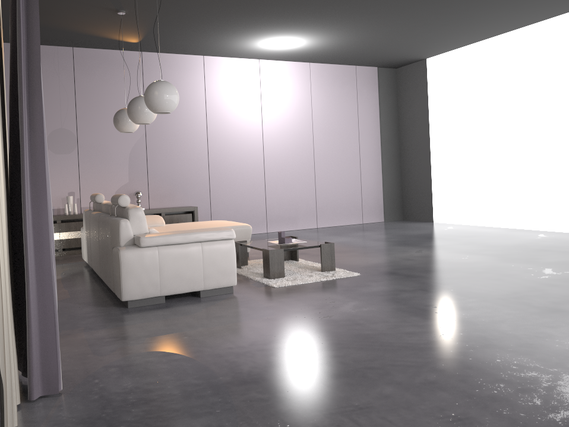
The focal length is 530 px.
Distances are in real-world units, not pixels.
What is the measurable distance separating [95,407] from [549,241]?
594 cm

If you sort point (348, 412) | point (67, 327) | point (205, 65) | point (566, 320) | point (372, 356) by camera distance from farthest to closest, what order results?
1. point (205, 65)
2. point (67, 327)
3. point (566, 320)
4. point (372, 356)
5. point (348, 412)

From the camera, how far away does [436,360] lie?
2.63 metres

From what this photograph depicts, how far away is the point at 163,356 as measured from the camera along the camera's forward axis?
288 cm

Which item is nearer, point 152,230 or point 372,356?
point 372,356

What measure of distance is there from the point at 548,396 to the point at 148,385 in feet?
5.64

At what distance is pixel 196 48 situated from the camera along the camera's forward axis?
26.4ft

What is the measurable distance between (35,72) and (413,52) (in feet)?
25.5

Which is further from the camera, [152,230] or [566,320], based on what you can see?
[152,230]

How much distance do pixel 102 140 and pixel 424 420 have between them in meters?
6.95

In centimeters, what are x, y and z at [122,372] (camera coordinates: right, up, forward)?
(-80, -79, 266)

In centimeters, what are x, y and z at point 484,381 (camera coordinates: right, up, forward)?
(87, -73, 234)

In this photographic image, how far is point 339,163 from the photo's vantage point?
9738 millimetres

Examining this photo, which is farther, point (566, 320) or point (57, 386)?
point (566, 320)

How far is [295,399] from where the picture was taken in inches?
88.3

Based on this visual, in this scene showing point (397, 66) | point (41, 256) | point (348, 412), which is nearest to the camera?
point (348, 412)

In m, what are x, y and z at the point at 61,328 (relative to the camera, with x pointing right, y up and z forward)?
(-1.48, -0.76, 3.54)

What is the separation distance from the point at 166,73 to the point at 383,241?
4.27 m

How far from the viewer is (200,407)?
2210 millimetres

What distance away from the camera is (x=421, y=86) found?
9.68 m

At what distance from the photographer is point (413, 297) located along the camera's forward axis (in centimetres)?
396

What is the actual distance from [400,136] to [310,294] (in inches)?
269

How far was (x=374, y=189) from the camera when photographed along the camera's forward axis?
10.1 m
